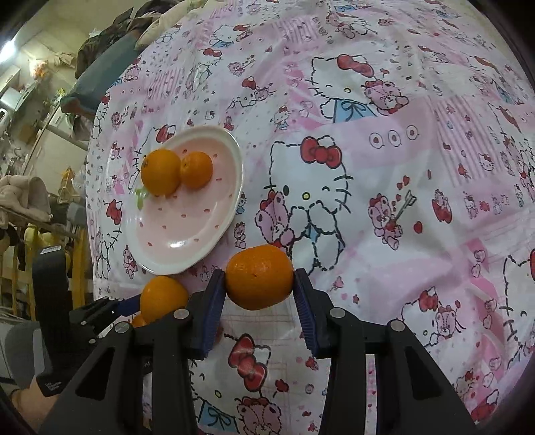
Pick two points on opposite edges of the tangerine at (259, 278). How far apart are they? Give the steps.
Physical span ≈ 3.7 cm
Edge pixels: (252, 247), (266, 307)
Span in pixels = sqrt((266 - 252)^2 + (307 - 247)^2) = 62 px
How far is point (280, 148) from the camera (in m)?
0.204
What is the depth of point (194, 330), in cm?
7.0
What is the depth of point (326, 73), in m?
0.212
